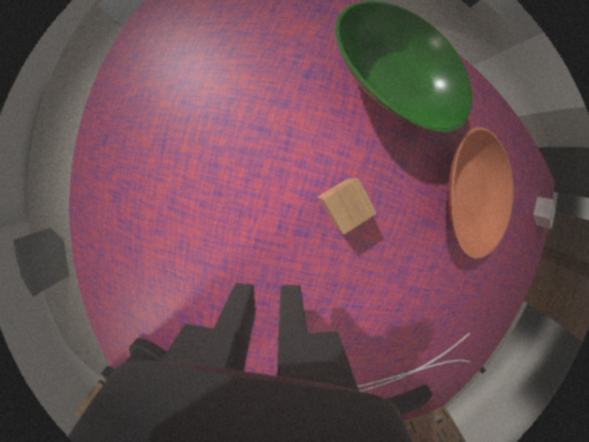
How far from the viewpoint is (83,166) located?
0.452 feet

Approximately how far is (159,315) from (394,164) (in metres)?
0.301

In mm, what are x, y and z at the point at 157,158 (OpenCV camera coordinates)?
(-128, -59, 144)

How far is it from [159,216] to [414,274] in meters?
0.261

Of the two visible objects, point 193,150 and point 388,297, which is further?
point 388,297

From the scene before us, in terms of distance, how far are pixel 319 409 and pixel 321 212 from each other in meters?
0.145

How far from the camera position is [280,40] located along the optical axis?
0.413 feet

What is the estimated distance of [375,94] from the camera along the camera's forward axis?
101 mm

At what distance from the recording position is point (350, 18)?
0.310 feet

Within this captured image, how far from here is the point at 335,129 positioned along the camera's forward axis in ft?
0.474

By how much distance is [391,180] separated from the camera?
153 millimetres

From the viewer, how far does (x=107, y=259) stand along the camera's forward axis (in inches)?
6.36

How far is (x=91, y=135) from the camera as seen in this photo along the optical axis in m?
0.131

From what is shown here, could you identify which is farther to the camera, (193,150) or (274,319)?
(274,319)

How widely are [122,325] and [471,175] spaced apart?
50.2 centimetres

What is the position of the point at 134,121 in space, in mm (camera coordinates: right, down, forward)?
(-167, -103, 134)

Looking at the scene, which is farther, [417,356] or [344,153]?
[417,356]
